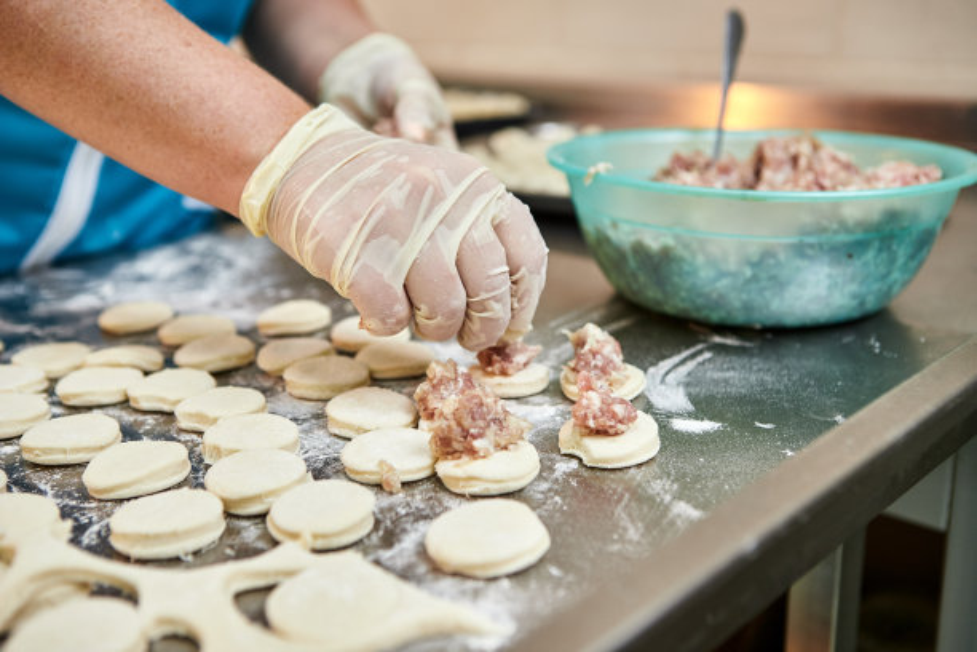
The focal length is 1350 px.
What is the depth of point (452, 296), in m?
0.596
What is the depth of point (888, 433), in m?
0.554
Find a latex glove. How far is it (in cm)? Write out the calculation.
Location: (401, 229)
Edge pixels: (264, 162), (538, 299)
Apparent span = sqrt((538 - 264)^2 + (299 - 162)^2) = 306 px
Actual span: about 13.5 cm
Distance = focal length * actual span / apparent span = 1350 * 13.5 / 306 = 59.6 cm
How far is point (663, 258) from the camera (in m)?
0.696
